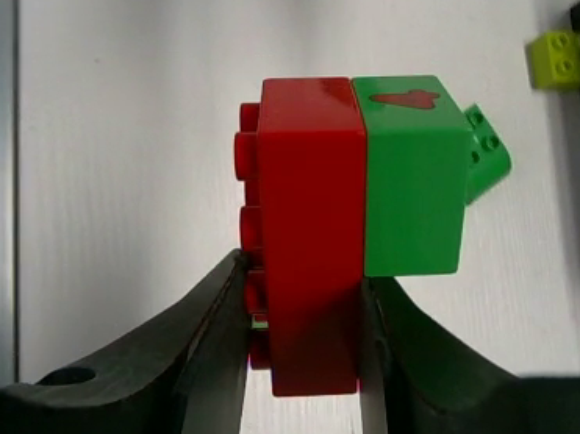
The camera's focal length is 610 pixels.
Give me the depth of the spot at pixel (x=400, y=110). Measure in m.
0.114 metres

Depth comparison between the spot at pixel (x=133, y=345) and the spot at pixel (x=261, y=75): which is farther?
the spot at pixel (x=261, y=75)

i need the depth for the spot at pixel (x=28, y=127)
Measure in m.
0.307 metres

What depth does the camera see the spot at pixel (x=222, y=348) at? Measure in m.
0.100 metres

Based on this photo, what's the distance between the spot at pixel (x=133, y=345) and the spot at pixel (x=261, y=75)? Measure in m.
0.263 metres

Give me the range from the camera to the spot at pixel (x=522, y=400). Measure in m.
0.033 metres

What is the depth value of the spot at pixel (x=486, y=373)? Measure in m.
0.077 metres

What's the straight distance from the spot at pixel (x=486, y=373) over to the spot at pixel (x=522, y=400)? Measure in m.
0.047 metres

